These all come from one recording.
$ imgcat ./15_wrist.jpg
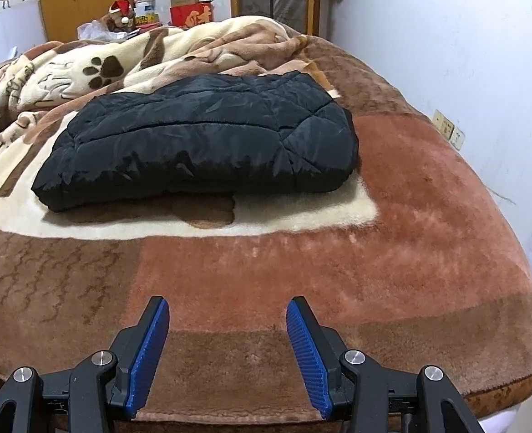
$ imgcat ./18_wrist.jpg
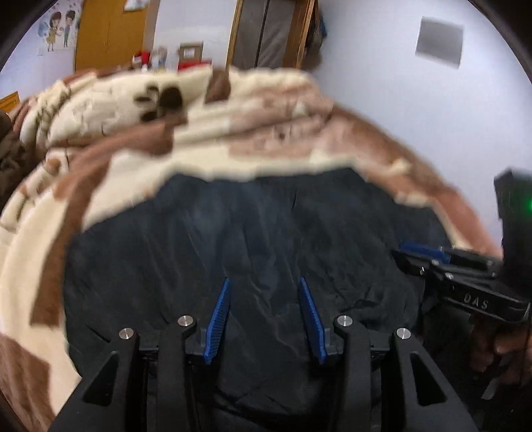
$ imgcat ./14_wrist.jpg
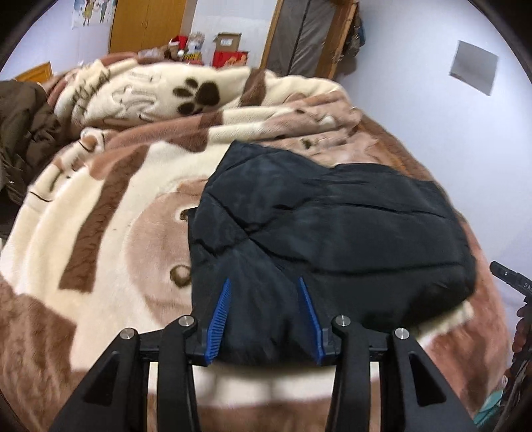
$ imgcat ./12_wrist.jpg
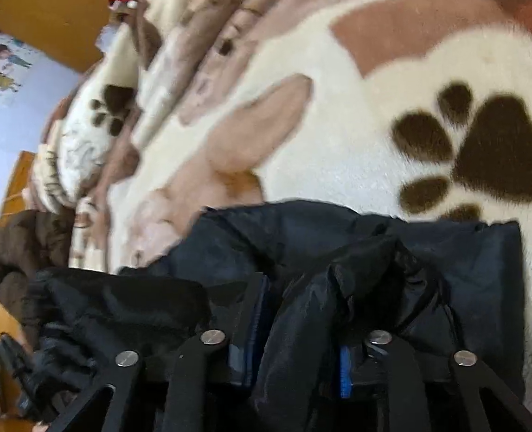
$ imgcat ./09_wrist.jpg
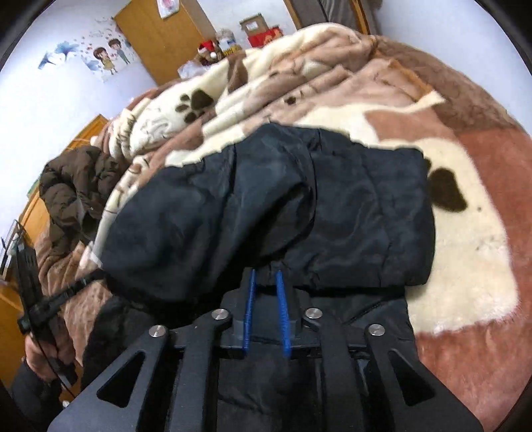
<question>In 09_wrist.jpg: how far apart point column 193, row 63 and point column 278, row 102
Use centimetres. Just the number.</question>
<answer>173.3</answer>
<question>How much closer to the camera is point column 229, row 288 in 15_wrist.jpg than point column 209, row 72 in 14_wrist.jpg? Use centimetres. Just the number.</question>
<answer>13.6</answer>
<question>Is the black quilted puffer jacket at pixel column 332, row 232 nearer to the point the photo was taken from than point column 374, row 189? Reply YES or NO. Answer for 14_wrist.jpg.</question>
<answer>YES</answer>
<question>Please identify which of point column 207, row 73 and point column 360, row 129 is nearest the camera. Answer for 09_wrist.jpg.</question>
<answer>point column 360, row 129</answer>
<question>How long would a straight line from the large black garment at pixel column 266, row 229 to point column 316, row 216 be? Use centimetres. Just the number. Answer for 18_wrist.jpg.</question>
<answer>5.2</answer>
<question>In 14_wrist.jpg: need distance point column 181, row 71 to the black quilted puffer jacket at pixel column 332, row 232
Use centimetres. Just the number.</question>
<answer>56.4</answer>
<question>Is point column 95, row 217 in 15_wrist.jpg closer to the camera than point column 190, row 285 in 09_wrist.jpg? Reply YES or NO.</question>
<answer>NO</answer>
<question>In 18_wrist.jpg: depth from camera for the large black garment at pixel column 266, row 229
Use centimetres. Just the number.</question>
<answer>16.6</answer>
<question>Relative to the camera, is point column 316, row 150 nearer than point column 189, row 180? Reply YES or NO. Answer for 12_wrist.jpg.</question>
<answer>YES</answer>
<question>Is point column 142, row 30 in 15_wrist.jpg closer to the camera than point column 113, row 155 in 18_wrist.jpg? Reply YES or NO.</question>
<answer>NO</answer>
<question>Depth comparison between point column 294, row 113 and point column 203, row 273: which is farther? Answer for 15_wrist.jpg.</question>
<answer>point column 294, row 113</answer>
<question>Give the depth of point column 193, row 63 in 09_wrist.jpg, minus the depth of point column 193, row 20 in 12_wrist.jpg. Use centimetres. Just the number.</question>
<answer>105.1</answer>
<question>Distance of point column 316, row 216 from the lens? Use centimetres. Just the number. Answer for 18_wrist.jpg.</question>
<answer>18.5</answer>
